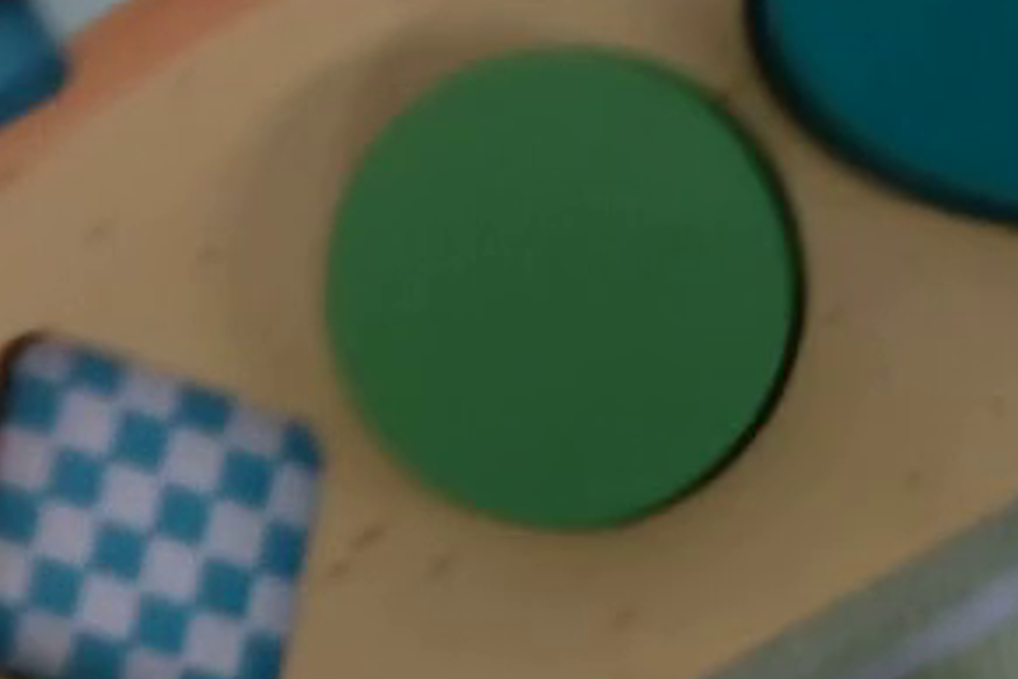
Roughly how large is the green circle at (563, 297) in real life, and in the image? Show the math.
Real size ≈ 3.3 cm
Edges: (563, 50), (563, 526)
Size in pixels = 526 − 50 = 476 px
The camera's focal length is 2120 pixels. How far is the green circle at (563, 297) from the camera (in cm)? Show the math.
Depth = focal length × real size / size in pixels = 2120 × 3.3 / 476 = 14.7 cm
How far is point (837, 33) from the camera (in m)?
0.149
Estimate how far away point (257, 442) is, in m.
0.156
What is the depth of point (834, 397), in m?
0.155
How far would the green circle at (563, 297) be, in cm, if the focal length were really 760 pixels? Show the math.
Depth = focal length × real size / size in pixels = 760 × 3.3 / 476 = 5.3 cm
